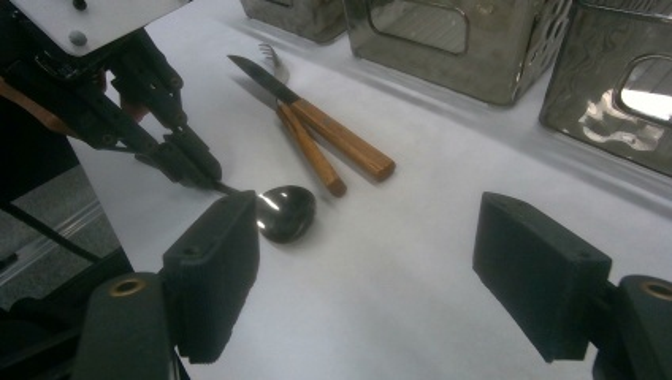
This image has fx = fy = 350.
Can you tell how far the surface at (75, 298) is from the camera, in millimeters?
362 mm.
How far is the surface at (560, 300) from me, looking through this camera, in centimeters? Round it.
Close to 7 cm.
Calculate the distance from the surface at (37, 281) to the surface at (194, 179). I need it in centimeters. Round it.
About 123 cm, straight-line.
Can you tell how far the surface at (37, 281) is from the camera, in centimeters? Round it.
Somewhere near 108 cm.
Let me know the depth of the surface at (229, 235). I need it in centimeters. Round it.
It's 8 cm away.
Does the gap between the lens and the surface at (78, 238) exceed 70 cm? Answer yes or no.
yes
